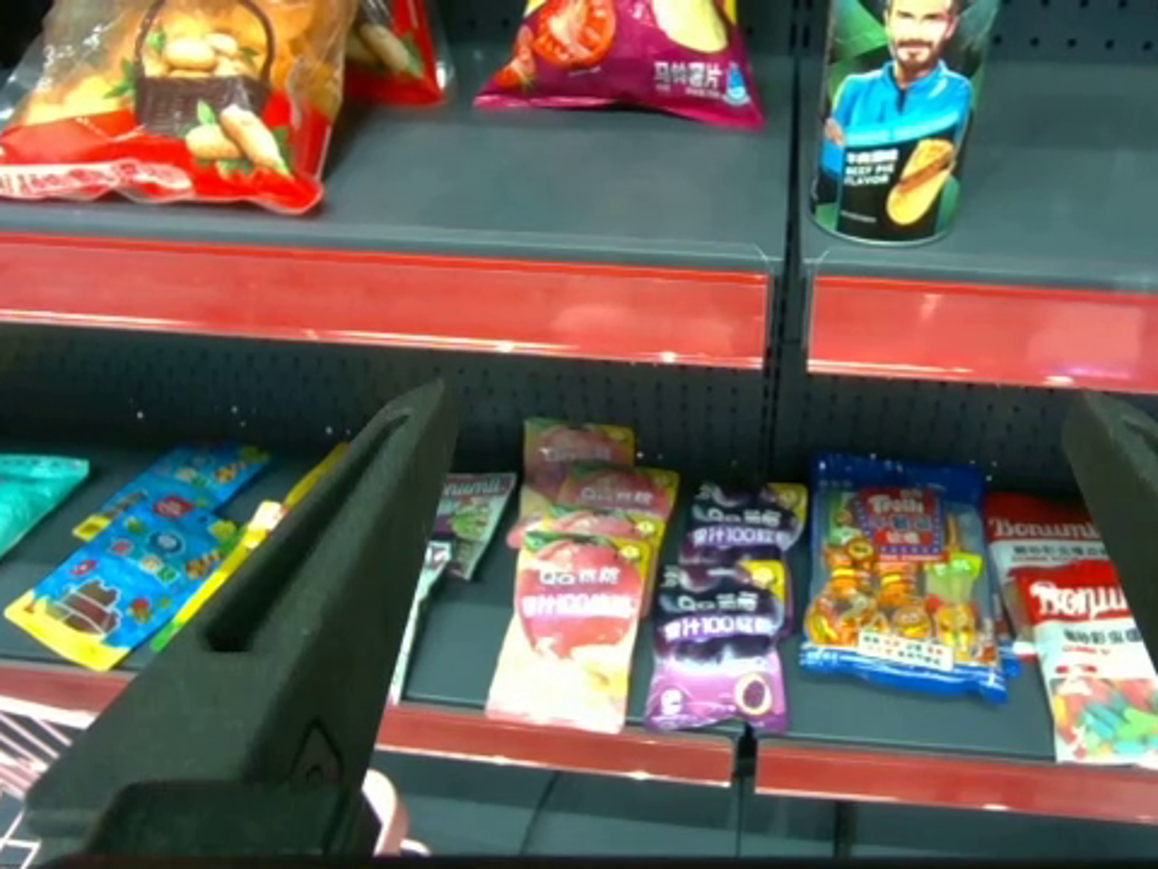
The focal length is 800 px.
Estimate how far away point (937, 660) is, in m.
0.62
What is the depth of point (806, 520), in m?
0.73
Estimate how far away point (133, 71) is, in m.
0.37
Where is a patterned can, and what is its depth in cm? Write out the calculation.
Location: (908, 44)
Edge pixels: (826, 109), (969, 125)
Size in the image = √((969 − 826)² + (125 − 109)²) = 144 px
Actual size ≈ 5.8 cm
Depth = focal length × actual size / size in the image = 800 × 5.8 / 144 = 32.2 cm
